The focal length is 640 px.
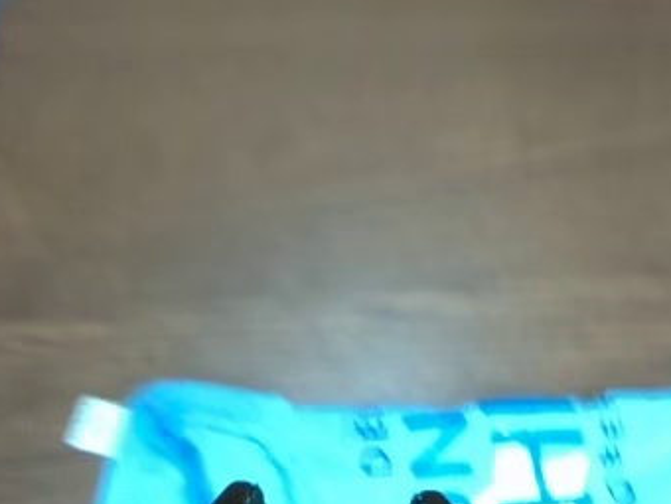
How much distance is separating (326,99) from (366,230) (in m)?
0.108

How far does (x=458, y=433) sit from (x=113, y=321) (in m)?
0.200

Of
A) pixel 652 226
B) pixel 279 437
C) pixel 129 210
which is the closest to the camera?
pixel 279 437

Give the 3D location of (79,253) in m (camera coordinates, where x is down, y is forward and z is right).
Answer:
(0.001, 0.378, -0.150)

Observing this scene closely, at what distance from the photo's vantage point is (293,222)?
0.406 meters

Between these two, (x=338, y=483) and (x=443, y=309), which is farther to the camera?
(x=443, y=309)

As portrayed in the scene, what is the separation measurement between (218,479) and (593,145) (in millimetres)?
350

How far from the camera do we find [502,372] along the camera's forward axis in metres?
0.374

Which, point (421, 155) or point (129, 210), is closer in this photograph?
point (129, 210)

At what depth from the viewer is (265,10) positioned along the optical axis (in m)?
0.493

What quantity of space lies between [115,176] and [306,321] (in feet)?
0.502

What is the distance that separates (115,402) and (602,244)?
320 mm

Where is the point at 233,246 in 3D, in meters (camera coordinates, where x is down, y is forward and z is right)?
(-0.003, 0.393, -0.062)

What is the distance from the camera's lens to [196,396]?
30.5cm

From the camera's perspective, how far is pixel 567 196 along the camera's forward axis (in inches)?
17.43

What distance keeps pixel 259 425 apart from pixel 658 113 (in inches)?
15.26

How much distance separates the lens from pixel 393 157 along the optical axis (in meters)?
0.441

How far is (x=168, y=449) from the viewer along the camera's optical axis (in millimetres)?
309

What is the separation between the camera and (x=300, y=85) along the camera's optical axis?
1.514ft

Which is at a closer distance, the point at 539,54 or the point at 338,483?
the point at 338,483

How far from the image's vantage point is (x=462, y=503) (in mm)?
326

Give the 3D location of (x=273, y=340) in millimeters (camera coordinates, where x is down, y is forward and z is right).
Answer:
(51, 366, -35)

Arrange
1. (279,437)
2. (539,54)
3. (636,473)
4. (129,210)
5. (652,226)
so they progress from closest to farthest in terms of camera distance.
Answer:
(279,437) → (636,473) → (129,210) → (652,226) → (539,54)
